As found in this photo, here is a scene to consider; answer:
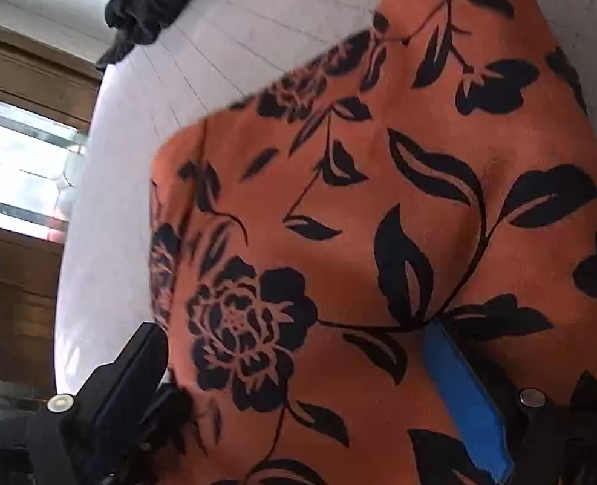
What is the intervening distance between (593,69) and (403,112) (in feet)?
0.31

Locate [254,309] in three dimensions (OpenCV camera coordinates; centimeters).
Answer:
(-1.7, 2.6, 14.3)

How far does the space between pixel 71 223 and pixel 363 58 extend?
0.65m

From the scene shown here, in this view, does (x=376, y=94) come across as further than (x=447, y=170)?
Yes

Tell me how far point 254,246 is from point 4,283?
991mm

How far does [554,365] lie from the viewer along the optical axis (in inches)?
2.74

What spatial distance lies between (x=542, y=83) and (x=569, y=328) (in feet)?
0.22

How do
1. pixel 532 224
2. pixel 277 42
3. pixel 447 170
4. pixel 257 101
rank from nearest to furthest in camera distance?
pixel 532 224 → pixel 447 170 → pixel 257 101 → pixel 277 42

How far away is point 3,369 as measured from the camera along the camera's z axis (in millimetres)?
736

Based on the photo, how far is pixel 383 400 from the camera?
10.1cm

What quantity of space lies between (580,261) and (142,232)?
13.90 inches

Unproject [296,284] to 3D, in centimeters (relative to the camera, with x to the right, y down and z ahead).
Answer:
(-0.1, 1.5, 13.1)

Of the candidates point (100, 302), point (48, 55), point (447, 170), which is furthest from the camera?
point (48, 55)

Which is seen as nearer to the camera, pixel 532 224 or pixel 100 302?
pixel 532 224

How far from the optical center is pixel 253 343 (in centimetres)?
14.1

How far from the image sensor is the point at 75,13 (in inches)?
33.28

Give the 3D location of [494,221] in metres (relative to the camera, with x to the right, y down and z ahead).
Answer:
(0.052, -0.005, 0.088)

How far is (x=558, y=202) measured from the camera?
75mm

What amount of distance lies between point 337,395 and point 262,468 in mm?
46

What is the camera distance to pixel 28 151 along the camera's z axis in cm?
85.3

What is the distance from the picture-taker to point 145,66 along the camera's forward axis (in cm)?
49.4

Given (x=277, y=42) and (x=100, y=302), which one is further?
(x=100, y=302)

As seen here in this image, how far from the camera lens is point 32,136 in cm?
86.0
